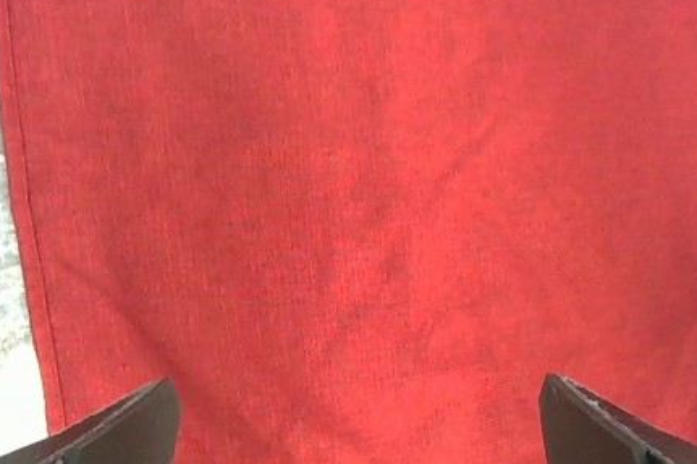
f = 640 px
Find the left/right offset of the cloth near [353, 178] relative to the tips of the gripper.
Answer: Left by 5 mm.
Project the fingertip-to-cloth vector onto the approach axis: how long is it?
Answer: 211 mm.
